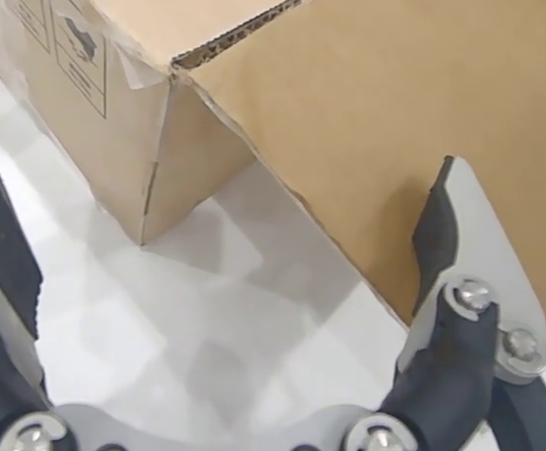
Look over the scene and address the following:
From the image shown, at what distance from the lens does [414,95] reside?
140mm

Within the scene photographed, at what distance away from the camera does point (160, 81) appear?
133 mm

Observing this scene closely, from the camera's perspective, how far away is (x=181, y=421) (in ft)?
0.797

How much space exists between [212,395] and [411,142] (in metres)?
0.173

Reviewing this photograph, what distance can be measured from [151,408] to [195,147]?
0.133 m

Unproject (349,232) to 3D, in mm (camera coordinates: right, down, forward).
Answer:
(19, 1, 121)

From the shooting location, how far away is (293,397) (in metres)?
0.263

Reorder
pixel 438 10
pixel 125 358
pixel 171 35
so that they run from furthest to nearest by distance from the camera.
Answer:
1. pixel 125 358
2. pixel 438 10
3. pixel 171 35

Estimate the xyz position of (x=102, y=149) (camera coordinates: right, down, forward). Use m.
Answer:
(-0.077, -0.034, 0.204)

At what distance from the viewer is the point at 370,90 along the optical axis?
135 millimetres

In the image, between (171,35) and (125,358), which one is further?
(125,358)

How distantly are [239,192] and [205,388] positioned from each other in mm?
111

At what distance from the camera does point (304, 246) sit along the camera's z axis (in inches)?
11.51

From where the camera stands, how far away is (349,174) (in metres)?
0.125

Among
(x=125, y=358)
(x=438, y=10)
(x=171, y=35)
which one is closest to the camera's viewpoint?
(x=171, y=35)

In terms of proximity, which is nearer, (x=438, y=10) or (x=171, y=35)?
(x=171, y=35)

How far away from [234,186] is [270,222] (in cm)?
3.0

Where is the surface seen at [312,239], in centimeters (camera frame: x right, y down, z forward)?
(2.3, 0.8, 29.5)

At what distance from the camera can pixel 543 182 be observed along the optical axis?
6.04 inches

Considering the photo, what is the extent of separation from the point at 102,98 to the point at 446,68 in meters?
0.121

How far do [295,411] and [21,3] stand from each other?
23.5 centimetres

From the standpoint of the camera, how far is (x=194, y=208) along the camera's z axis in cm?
28.0
